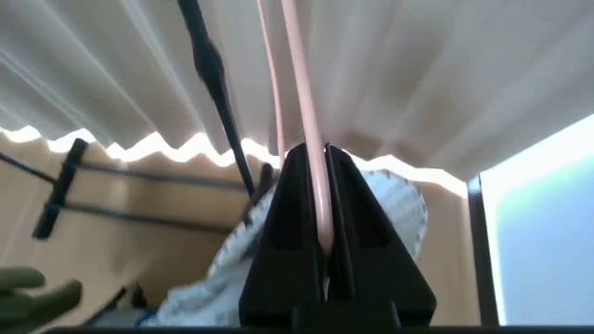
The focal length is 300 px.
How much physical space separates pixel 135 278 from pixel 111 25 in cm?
77.1

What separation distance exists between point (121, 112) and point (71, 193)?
417mm

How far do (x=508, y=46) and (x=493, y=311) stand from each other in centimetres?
81.4

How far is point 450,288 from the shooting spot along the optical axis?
1032 mm

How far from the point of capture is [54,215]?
3.349 ft

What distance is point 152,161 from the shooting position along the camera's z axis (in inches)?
42.90

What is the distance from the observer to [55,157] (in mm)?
1084

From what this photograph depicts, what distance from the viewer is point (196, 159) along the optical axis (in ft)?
3.61

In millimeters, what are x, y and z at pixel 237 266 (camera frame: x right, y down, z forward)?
(-127, 212, 648)

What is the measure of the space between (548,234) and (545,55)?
467 millimetres

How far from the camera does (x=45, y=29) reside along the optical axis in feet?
1.92

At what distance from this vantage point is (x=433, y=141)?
100.2cm

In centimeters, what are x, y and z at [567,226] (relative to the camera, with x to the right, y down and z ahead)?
(67.5, 14.7, 74.7)

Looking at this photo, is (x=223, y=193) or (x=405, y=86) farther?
(x=223, y=193)

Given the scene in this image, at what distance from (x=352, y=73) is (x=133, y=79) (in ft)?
1.70

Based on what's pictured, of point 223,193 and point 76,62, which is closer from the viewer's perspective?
point 76,62

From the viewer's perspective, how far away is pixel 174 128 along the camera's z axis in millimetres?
944

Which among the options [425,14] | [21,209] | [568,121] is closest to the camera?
[425,14]

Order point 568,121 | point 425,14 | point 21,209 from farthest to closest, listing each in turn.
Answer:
point 21,209 → point 568,121 → point 425,14

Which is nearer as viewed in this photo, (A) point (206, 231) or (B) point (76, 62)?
(B) point (76, 62)

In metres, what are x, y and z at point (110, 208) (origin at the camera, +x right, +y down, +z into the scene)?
(-0.641, 0.140, 1.038)

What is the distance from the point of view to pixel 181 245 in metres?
1.01

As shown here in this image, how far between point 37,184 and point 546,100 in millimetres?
1582
